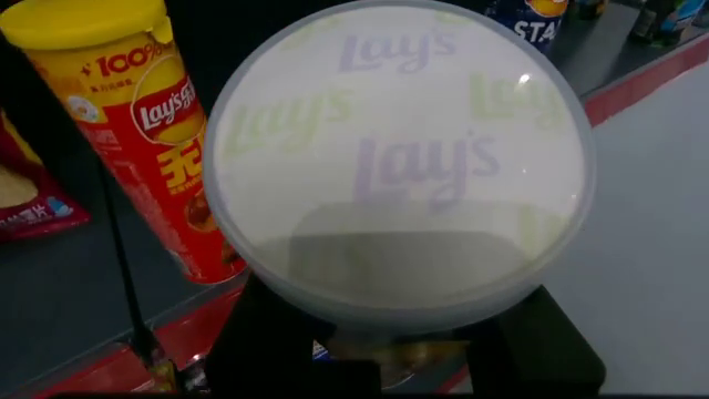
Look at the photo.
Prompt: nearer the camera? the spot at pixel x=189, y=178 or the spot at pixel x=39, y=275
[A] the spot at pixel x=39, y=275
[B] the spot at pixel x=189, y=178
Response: [B]

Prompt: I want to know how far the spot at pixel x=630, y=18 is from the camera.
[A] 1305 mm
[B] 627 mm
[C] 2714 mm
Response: [B]

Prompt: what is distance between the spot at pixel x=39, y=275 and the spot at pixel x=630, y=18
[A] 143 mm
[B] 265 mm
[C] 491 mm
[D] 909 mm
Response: [D]

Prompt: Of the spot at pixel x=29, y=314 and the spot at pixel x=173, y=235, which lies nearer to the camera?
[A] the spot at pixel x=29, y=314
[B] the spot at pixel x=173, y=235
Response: [B]

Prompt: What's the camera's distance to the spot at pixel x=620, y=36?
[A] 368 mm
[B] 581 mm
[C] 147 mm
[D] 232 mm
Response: [B]

